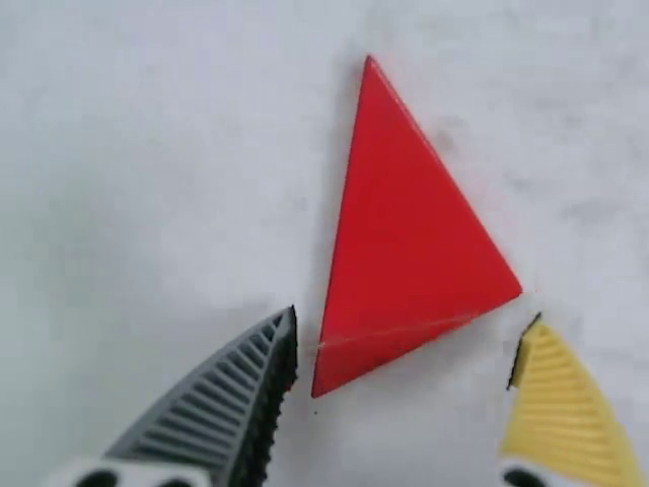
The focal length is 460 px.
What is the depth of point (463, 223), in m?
0.115
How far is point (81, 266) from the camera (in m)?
0.142
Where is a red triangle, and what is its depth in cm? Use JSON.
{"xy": [405, 233], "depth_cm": 11.6}
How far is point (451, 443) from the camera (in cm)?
15.1
